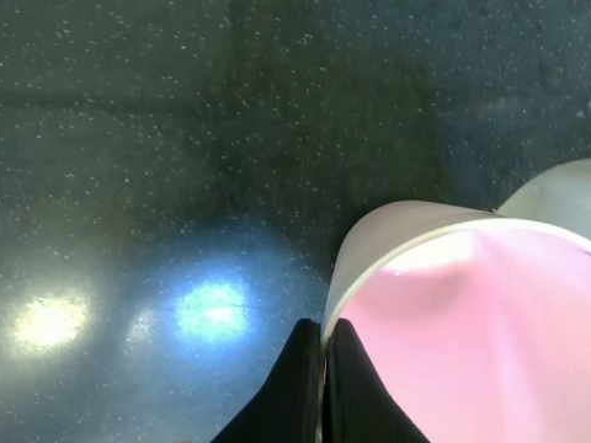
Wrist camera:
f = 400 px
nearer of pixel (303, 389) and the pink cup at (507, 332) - pixel (303, 389)
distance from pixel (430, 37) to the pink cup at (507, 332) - 11.5 centimeters
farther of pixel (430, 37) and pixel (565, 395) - pixel (430, 37)
